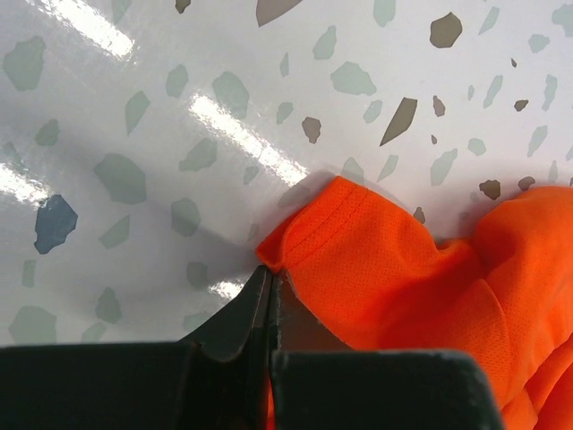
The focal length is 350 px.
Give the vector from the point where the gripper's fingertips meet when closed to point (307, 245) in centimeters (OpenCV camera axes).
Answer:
(1.5, -1.2, 0.1)

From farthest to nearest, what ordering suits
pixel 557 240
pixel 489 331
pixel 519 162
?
pixel 519 162 > pixel 557 240 > pixel 489 331

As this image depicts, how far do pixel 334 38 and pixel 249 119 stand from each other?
0.158 feet

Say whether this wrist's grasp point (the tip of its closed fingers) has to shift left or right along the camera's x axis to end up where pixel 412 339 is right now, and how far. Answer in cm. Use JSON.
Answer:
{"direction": "right", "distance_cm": 6.2}

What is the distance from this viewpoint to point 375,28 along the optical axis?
0.146 m

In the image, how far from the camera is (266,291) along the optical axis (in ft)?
0.374

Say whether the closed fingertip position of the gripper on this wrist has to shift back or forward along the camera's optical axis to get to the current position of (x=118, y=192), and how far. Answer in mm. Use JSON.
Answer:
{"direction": "back", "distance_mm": 22}

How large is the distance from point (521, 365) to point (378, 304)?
0.206 feet

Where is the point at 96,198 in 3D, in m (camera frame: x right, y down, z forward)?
(-0.070, -0.007, 0.124)

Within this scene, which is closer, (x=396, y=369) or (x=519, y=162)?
(x=396, y=369)

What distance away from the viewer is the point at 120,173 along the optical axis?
0.410 ft

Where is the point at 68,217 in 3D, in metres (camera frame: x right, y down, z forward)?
(-0.079, 0.000, 0.123)

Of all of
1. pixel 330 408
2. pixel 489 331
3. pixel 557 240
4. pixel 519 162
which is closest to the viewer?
pixel 330 408

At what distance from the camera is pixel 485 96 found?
0.178m

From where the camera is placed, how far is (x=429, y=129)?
170 millimetres

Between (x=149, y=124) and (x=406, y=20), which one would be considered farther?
(x=406, y=20)

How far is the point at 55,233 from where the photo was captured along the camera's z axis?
122 mm

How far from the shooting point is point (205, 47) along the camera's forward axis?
0.124m

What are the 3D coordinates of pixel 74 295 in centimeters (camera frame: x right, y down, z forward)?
(-8.2, 2.9, 13.1)

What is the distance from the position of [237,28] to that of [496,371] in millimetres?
165

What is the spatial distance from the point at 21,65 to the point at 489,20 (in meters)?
0.194

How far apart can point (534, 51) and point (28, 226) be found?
0.802ft

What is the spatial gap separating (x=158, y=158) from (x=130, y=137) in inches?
0.46

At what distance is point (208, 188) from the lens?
0.138m

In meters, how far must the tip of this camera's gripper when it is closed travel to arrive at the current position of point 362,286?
0.040

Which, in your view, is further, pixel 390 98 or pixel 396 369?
pixel 390 98

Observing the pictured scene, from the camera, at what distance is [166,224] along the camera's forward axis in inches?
5.37
